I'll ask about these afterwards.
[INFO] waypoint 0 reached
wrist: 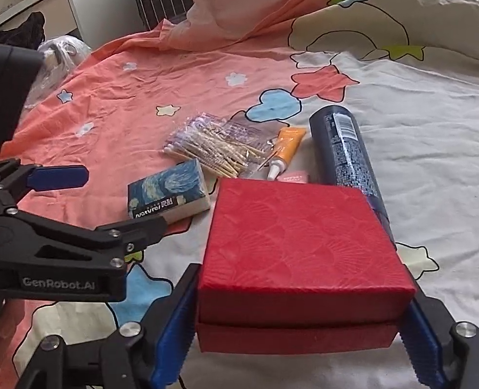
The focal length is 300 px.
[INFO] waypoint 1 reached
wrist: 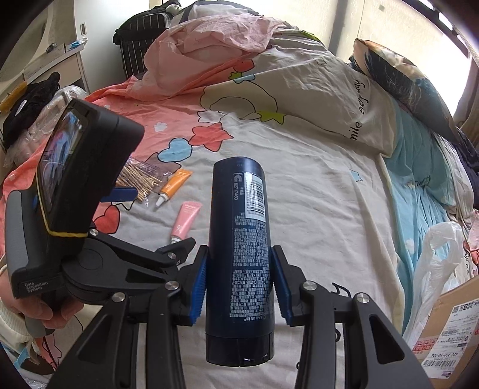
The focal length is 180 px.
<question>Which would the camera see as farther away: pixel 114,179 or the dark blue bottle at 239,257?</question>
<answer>The dark blue bottle at 239,257.</answer>
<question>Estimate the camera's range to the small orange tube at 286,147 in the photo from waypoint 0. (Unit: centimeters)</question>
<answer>About 24.8 centimetres.</answer>
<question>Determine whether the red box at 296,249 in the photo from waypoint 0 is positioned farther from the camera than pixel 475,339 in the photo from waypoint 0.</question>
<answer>Yes.</answer>
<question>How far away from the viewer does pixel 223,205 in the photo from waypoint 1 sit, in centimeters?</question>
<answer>About 11.4 centimetres.</answer>
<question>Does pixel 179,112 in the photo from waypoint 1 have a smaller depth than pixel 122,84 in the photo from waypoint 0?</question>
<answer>Yes.</answer>
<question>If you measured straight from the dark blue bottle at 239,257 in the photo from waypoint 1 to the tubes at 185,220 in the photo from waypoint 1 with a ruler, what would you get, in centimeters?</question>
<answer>About 13.5 centimetres.</answer>
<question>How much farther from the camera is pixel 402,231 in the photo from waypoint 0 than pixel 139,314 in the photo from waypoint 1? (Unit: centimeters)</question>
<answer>11.1 centimetres.</answer>
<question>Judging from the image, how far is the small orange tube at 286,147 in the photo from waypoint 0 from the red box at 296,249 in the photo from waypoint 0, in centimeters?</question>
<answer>About 16.0 centimetres.</answer>
